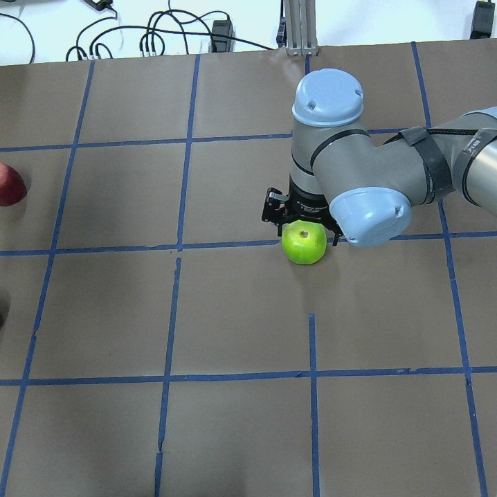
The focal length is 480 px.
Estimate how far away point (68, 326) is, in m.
0.840
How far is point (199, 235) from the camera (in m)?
0.902
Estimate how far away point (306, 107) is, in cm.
52.0
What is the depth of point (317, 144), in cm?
53.2
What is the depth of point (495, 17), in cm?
116.9
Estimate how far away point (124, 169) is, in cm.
97.4
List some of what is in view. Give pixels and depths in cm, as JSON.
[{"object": "aluminium frame post", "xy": [301, 37], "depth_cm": 102.6}, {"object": "black power adapter", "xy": [482, 21], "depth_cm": 115.7}, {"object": "black power brick", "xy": [219, 44], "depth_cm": 116.8}]
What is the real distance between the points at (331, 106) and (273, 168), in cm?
44.5
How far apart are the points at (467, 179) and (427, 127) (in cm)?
52.6
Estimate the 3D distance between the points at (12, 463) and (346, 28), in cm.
114.4
